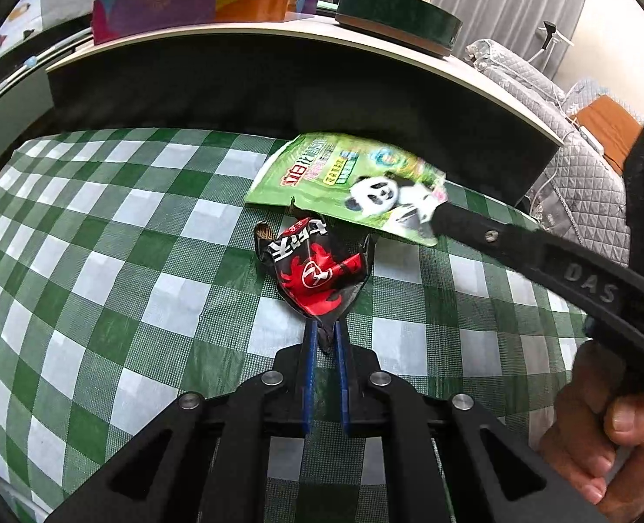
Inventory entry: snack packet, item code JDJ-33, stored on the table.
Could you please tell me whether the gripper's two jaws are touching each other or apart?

The gripper's two jaws are slightly apart.

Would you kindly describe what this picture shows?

A hand-held black gripper points at a small black and red packet lying beside a green packet with a panda on it, on a table covered with a green and white checked cloth.

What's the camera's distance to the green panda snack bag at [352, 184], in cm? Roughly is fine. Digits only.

15

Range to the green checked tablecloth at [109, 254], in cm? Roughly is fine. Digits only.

13

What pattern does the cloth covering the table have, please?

A checked pattern

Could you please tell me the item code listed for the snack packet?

The item code listed for the snack packet is JDJ-33.

